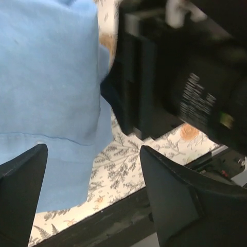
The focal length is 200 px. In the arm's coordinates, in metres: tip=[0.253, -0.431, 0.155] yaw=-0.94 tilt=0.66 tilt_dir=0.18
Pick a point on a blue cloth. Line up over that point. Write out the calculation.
Blue cloth: pixel (11, 77)
Where the gripper would land: (69, 120)
Offset right in the picture ≈ -0.055 m
Offset up in the picture ≈ 0.048 m
Picture right, in the arm's axes = (cos(yaw), sin(yaw)) = (cos(-0.94), sin(-0.94)) = (0.590, -0.808)
Picture up, in the arm's axes = (-sin(yaw), cos(yaw)) = (0.808, 0.590)
Move = offset right × picture right + offset up × picture up = -0.055 × (0.590, -0.808) + 0.048 × (0.808, 0.590) = (0.006, 0.073) m
New position = tip + move = (0.253, -0.431) + (0.006, 0.073) = (0.259, -0.358) m
Length of the move = √(0.006² + 0.073²) = 0.073 m
Already lined up (within 0.02 m)? 0.073 ≥ 0.02, so no
